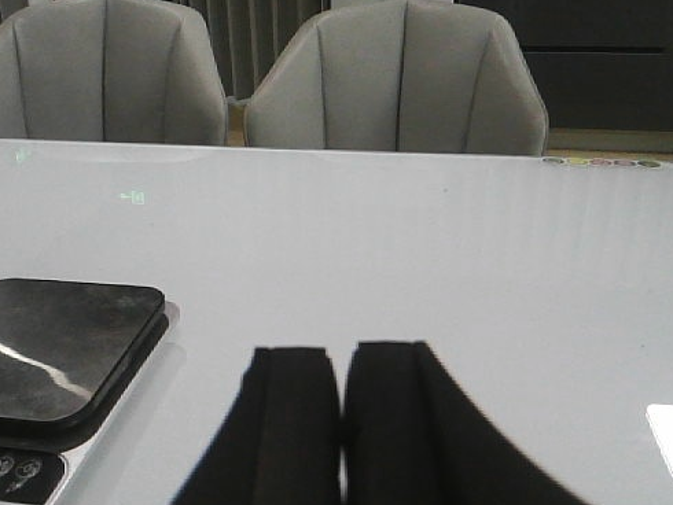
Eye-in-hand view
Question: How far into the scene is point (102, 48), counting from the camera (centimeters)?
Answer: roughly 120 cm

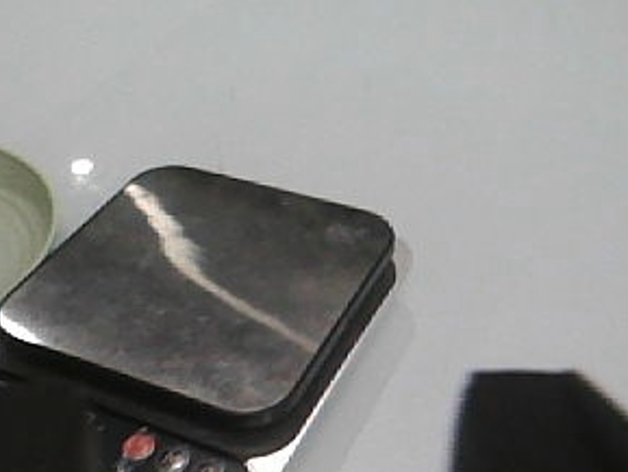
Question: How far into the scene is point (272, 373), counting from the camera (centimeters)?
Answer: roughly 41 cm

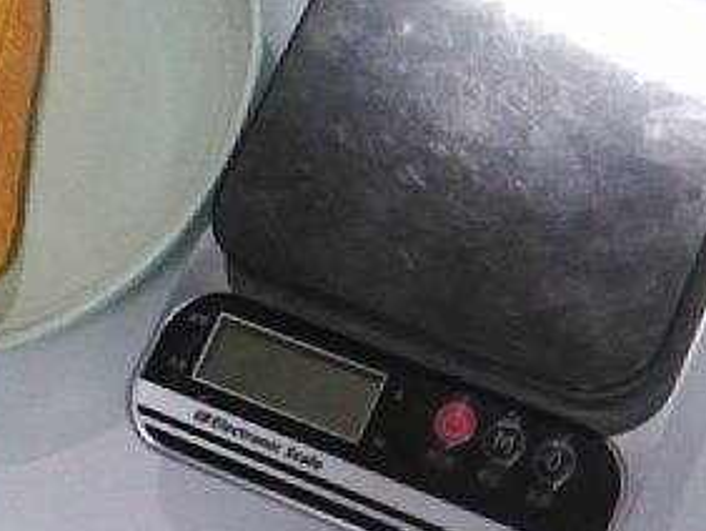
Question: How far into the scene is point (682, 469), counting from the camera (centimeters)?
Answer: roughly 34 cm

